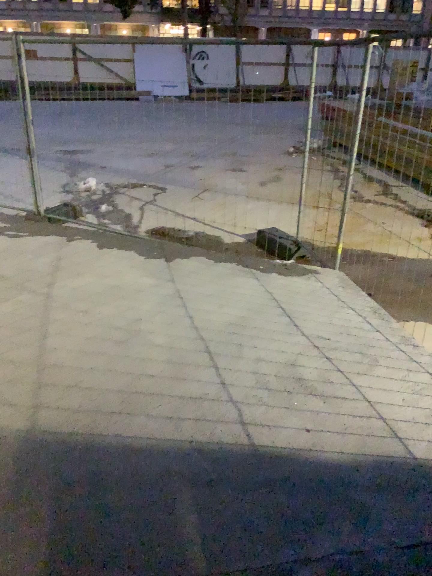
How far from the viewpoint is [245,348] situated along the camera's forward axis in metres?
2.78

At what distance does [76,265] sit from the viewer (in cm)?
412

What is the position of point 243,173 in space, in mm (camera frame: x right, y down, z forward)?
(241, -936, 4117)

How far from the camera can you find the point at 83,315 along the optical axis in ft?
10.6

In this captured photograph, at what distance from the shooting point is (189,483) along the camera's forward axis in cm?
182

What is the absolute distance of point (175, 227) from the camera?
4.68 meters

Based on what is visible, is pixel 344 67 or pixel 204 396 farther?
pixel 344 67

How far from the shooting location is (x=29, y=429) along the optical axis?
2.12 metres

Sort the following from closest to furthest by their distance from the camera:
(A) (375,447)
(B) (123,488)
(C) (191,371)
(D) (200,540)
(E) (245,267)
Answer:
1. (D) (200,540)
2. (B) (123,488)
3. (A) (375,447)
4. (C) (191,371)
5. (E) (245,267)

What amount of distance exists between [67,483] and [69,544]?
0.27 metres

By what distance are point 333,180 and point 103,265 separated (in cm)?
209

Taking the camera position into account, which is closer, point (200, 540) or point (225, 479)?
point (200, 540)

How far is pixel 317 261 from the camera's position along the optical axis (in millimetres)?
4137

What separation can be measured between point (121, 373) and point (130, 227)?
265 centimetres

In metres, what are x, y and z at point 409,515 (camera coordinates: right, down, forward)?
(0.68, 0.82, 1.68)

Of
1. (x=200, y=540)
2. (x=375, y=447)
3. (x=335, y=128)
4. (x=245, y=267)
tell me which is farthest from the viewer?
(x=245, y=267)

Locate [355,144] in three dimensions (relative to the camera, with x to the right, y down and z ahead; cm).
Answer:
(104, -102, 353)

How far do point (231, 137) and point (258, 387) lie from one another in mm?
2365

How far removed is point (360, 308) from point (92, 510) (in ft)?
7.20

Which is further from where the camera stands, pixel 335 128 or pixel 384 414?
pixel 335 128

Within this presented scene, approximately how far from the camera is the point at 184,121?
4148 mm

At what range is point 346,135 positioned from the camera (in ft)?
12.0

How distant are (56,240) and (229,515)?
3.71 m
